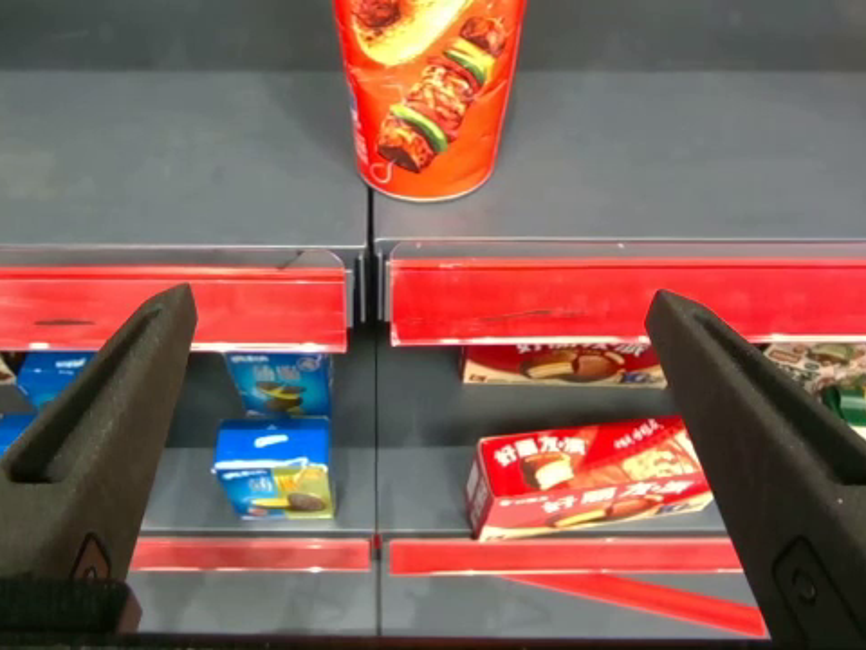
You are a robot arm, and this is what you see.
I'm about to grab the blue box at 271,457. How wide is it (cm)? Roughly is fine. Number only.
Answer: 9
